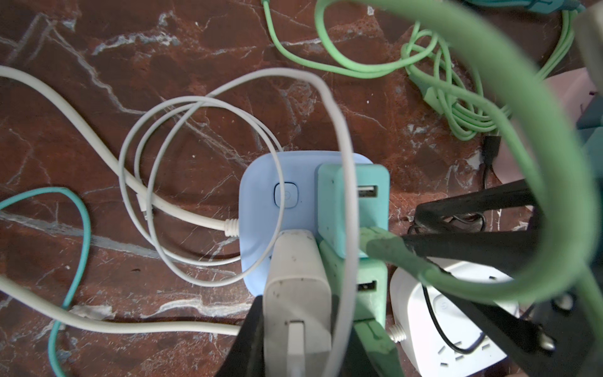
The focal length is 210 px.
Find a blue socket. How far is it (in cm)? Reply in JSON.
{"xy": [261, 182], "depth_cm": 13.4}
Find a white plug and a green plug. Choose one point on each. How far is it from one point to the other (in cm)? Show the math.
White plug: pixel (295, 277), depth ≈ 7.9 cm
Green plug: pixel (362, 294), depth ≈ 9.9 cm
Offset across the image ≈ 3.4 cm
Depth offset = 9.9 - 7.9 = 2.0 cm
Straight-line distance = √(offset across the image² + depth offset²) = √(3.4² + 2.0²) = 3.9 cm
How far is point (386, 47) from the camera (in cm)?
16.6
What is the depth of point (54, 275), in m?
0.152
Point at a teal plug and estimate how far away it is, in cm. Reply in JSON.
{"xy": [339, 202], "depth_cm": 9.8}
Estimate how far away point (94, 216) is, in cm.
15.2
